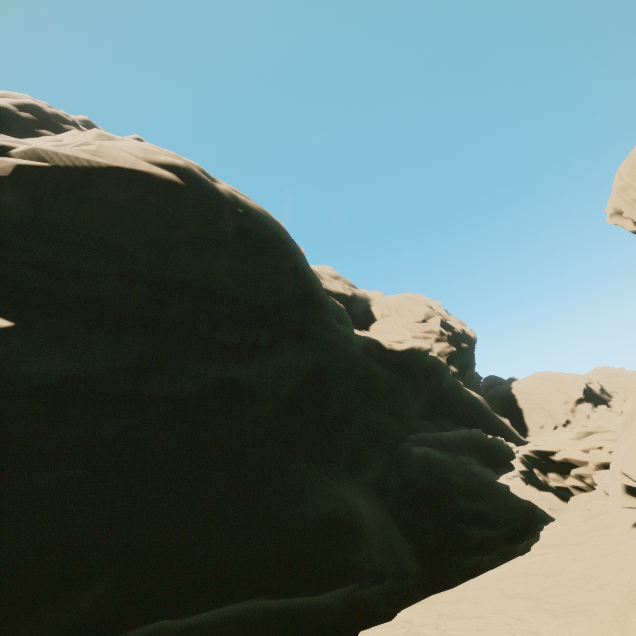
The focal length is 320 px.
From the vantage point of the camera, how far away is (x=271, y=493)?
18141 mm

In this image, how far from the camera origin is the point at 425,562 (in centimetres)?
2162

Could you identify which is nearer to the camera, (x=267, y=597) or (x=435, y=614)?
(x=435, y=614)

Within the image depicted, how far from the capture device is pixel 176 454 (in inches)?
653

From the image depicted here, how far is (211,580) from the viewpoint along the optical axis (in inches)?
521

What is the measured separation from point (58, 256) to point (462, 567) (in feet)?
110

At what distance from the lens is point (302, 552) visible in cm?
1583

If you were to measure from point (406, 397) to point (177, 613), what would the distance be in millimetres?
28529

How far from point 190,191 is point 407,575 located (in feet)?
96.6

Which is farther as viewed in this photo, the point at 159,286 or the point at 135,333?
the point at 159,286

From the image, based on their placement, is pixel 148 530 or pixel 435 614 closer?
pixel 435 614

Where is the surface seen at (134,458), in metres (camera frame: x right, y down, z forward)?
(-8.81, 6.75, 15.27)

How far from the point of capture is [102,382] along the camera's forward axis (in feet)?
52.1

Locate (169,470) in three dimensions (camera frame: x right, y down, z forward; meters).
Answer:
(-7.30, 7.49, 15.62)

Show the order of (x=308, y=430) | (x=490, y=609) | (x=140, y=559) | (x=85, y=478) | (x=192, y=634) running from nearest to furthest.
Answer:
(x=490, y=609) → (x=140, y=559) → (x=85, y=478) → (x=192, y=634) → (x=308, y=430)

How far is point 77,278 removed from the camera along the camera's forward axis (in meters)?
16.6

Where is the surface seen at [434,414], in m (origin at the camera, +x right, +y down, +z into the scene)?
(14.47, 12.01, 39.41)

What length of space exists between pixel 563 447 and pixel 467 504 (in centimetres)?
881

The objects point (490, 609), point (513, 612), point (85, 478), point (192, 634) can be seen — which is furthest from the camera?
point (192, 634)

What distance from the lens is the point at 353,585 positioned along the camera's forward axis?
1783cm

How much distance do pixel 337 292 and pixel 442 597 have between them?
57605 millimetres

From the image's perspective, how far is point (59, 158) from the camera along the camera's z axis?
57.7 feet

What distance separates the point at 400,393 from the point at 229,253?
922 inches
